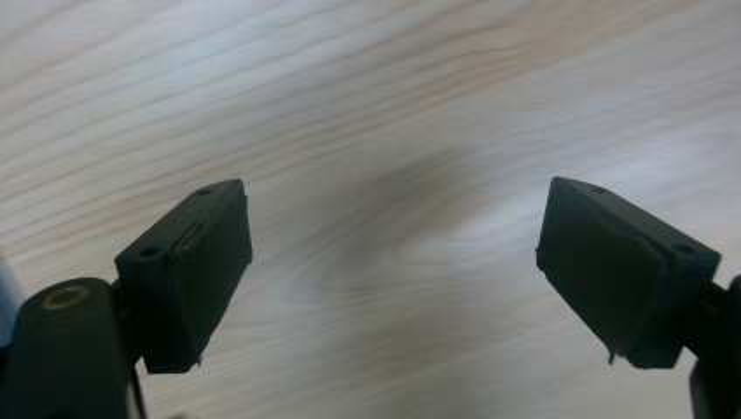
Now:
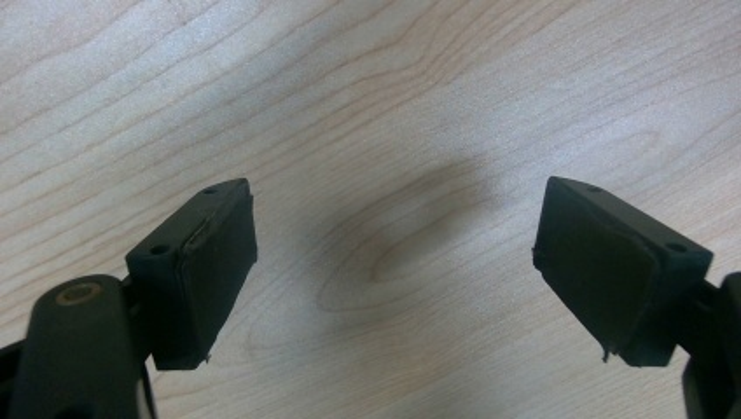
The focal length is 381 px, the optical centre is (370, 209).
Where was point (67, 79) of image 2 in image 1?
[210, 17]
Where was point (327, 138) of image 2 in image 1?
[430, 101]
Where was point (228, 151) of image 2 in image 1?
[339, 100]
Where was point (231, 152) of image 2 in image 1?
[342, 102]
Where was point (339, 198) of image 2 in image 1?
[432, 157]
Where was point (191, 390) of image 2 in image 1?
[261, 321]
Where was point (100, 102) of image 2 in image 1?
[235, 41]
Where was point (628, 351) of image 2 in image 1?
on the gripper
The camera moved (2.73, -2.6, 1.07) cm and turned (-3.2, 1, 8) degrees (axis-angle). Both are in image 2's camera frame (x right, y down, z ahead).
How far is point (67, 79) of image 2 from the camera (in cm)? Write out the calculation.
In image 1: (210, 17)
Lens distortion: small
Without the rotation = (210, 17) rotated by (3.2, -1, -8) degrees = (170, 14)
Parallax in x = 170 - 67 = 103 px
Pixels from centre = 170 - 370 = -200 px
Depth = (focal length * move right - pixels from centre * move ahead) / parallax = (381 * 2.73 - (-200) * 1.07) / 103 = (1040.13 - (-214)) / 103 = 1254.13 / 103 = 12.2 cm
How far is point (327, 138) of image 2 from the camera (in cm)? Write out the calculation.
In image 1: (430, 101)
Lens distortion: small
Without the rotation = (430, 101) rotated by (3.2, -1, -8) degrees = (407, 71)
Parallax in x = 407 - 327 = 80 px
Pixels from centre = 407 - 370 = 37 px
Depth = (focal length * move right - pixels from centre * move ahead) / parallax = (381 * 2.73 - 37 * 1.07) / 80 = (1040.13 - 39.59) / 80 = 1000.54 / 80 = 12.5 cm
